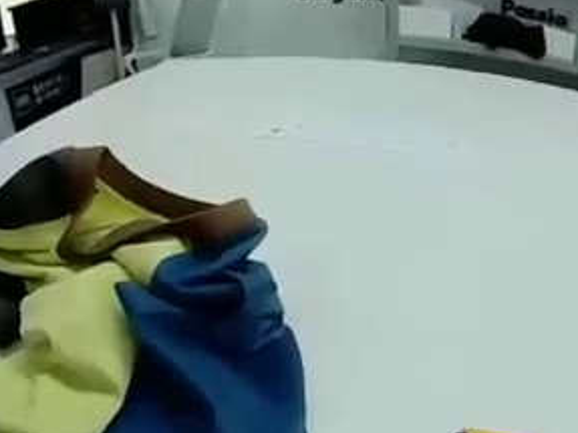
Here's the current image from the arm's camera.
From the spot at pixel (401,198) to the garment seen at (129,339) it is 28 centimetres.
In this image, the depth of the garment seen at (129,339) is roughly 19 centimetres.
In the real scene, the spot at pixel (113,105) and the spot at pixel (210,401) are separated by 69 centimetres, point to point.
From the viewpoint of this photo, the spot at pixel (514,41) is 178 centimetres away.
